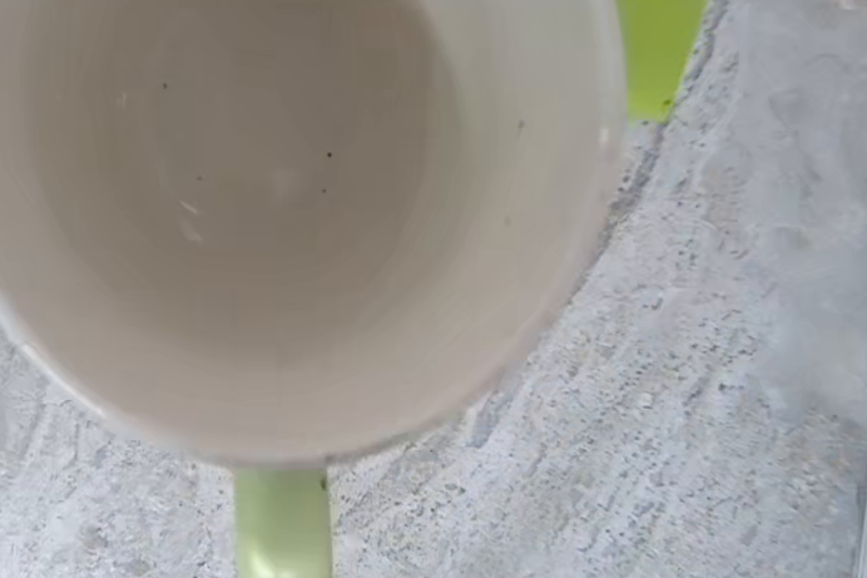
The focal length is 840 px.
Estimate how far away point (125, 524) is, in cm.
22.6
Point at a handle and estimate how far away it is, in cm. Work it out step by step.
Position in the image: (277, 499)
Edge pixels: (236, 555), (330, 551)
Span in pixels = √((330 − 236)² + (555 − 551)²) = 94 px
Actual span ≈ 1.4 cm
Distance from the camera = focal length × actual span / span in pixels = 840 × 1.4 / 94 = 12.5 cm
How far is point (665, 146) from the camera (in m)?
0.226
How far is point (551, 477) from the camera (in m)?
0.237
